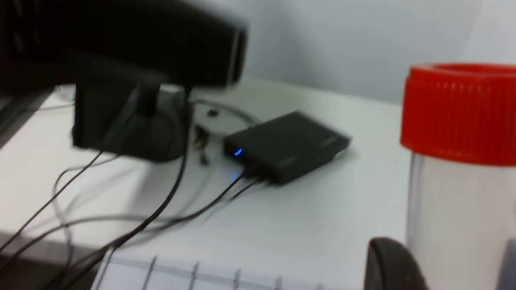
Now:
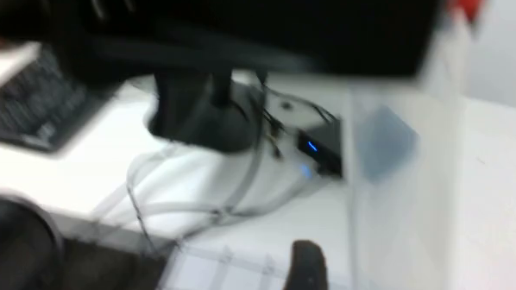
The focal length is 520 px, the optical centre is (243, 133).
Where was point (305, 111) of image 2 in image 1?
[230, 118]
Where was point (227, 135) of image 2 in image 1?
[153, 144]
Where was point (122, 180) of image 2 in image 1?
[46, 193]
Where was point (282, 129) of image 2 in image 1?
[208, 137]
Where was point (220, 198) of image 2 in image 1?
[150, 207]
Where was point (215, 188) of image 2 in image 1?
[143, 197]
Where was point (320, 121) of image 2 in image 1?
[244, 126]
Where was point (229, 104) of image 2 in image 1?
[155, 114]
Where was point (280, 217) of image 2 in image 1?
[206, 221]
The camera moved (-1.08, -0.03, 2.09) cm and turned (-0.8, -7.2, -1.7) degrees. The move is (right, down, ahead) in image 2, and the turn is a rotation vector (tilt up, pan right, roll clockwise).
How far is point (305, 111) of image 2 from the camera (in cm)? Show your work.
Match in image 1: (230, 118)
Lens distortion: small
With the camera's turn undone = (230, 118) rotated by (0.8, 7.2, 1.7) degrees = (296, 111)
Disparity in x = 296 - 305 = -9 px, too small to triangulate
Estimated depth ~ 82.4 cm
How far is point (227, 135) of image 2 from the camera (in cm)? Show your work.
Match in image 1: (153, 144)
Lens distortion: small
With the camera's turn undone = (153, 144) rotated by (0.8, 7.2, 1.7) degrees = (219, 135)
Disparity in x = 219 - 227 = -8 px, too small to triangulate
Estimated depth ~ 71.3 cm
